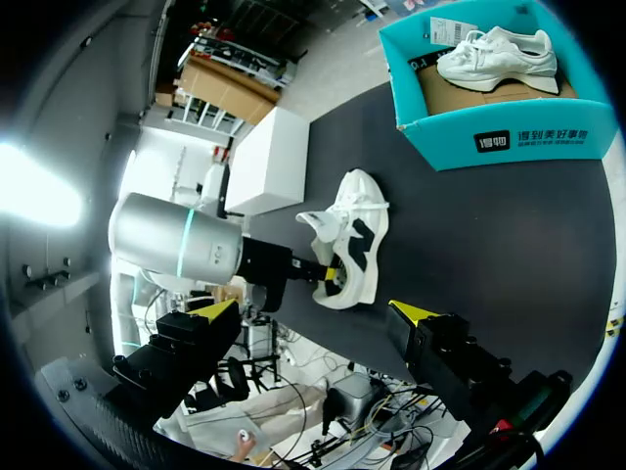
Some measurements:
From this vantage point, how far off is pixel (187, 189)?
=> Roughly 3423 millimeters
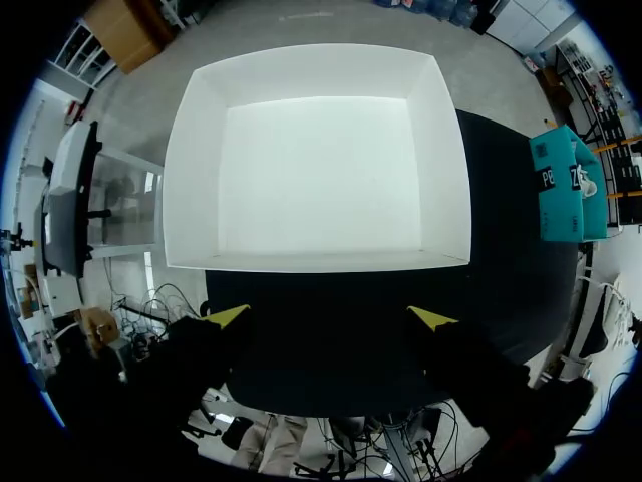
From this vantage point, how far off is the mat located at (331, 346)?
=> Roughly 351 millimeters
